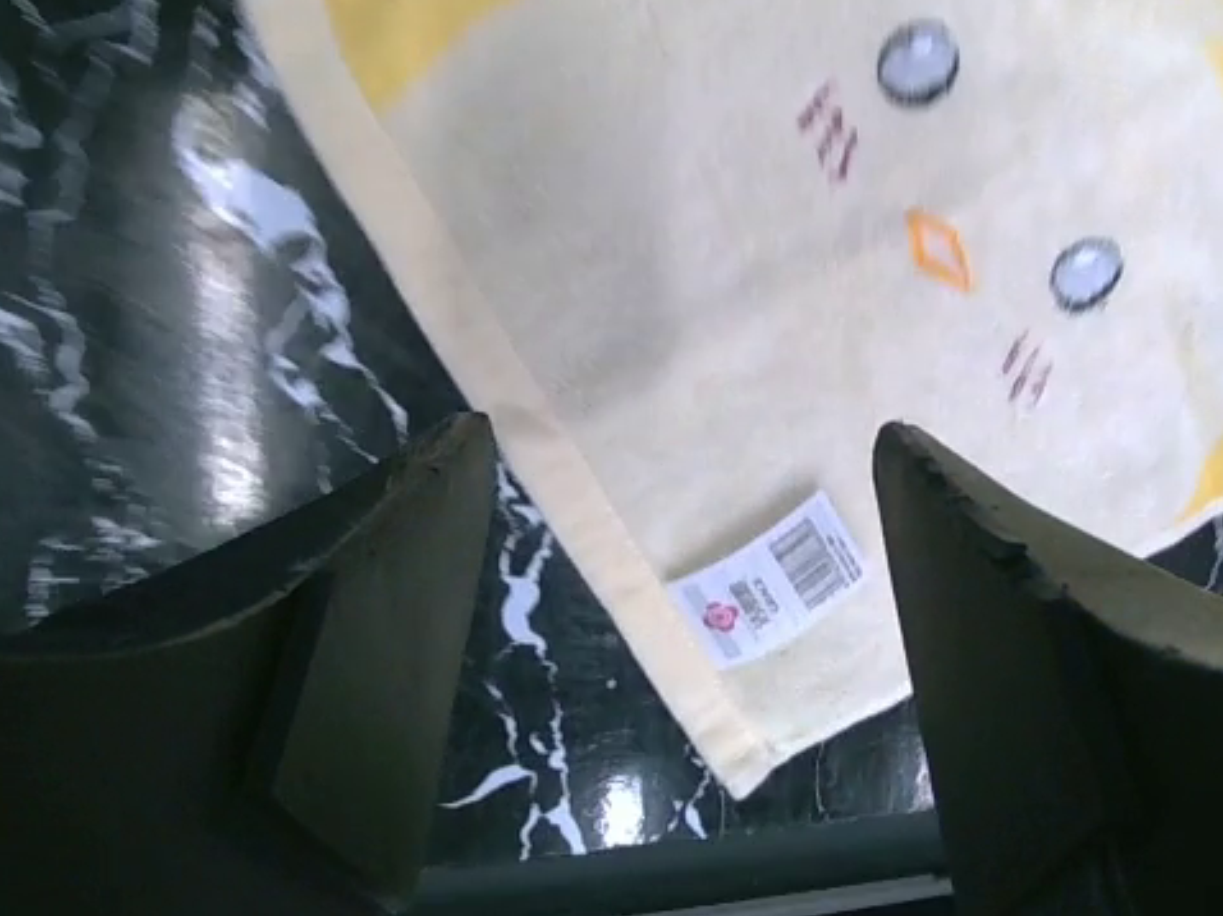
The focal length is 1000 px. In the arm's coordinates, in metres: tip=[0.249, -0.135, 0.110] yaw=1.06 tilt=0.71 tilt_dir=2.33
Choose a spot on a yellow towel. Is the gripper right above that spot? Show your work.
Yellow towel: pixel (991, 70)
Spot straight below the gripper: (594, 332)
Error right in the image ≈ 0.096 m
Error up in the image ≈ 0.062 m
Image right, in the arm's axes = (cos(yaw), sin(yaw)) = (cos(1.06), sin(1.06)) = (0.489, 0.872)
Image up, in the arm's axes = (-sin(yaw), cos(yaw)) = (-0.872, 0.489)
Move = error right · image right + error up · image up = 0.096 · (0.489, 0.872) + 0.062 · (-0.872, 0.489) = (-0.007, 0.114) m
Goal = tip + move = (0.249, -0.135) + (-0.007, 0.114) = (0.242, -0.021) m
Distance to move = √((-0.007)² + 0.114²) = 0.114 m
Lined up (within 0.02 m)? 0.114 ≥ 0.02, so no
